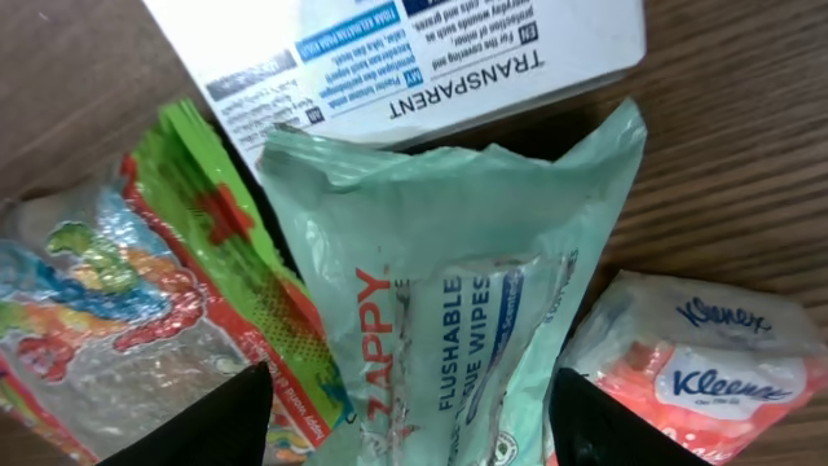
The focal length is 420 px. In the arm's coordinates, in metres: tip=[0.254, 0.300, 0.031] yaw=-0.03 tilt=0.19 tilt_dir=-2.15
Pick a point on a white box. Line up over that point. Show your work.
White box: pixel (383, 73)
Going straight down, the gripper lands at: (425, 263)
Gap right in the image ≈ -0.007 m
Gap up in the image ≈ 0.063 m
Image right, in the arm's axes = (cos(yaw), sin(yaw)) = (cos(-0.03), sin(-0.03)) = (1.000, -0.030)
Image up, in the arm's axes = (-sin(yaw), cos(yaw)) = (0.030, 1.000)
Move = gap right × image right + gap up × image up = -0.007 × (1.000, -0.030) + 0.063 × (0.030, 1.000) = (-0.005, 0.063) m
Target = tip + move = (0.254, 0.300) + (-0.005, 0.063) = (0.249, 0.363) m
Length of the move = √((-0.005)² + 0.063²) = 0.063 m
Lined up to begin with (within 0.02 m)? 0.063 ≥ 0.02, so no
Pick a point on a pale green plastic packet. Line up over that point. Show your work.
Pale green plastic packet: pixel (446, 240)
Going straight down, the gripper lands at: (425, 263)
Gap right in the image ≈ 0.007 m
Gap up in the image ≈ 0.037 m
Image right, in the arm's axes = (cos(yaw), sin(yaw)) = (cos(-0.03), sin(-0.03)) = (1.000, -0.030)
Image up, in the arm's axes = (-sin(yaw), cos(yaw)) = (0.030, 1.000)
Move = gap right × image right + gap up × image up = 0.007 × (1.000, -0.030) + 0.037 × (0.030, 1.000) = (0.008, 0.037) m
Target = tip + move = (0.254, 0.300) + (0.008, 0.037) = (0.262, 0.337) m
Length of the move = √(0.008² + 0.037²) = 0.038 m
Lined up to begin with (within 0.02 m)? 0.038 ≥ 0.02, so no
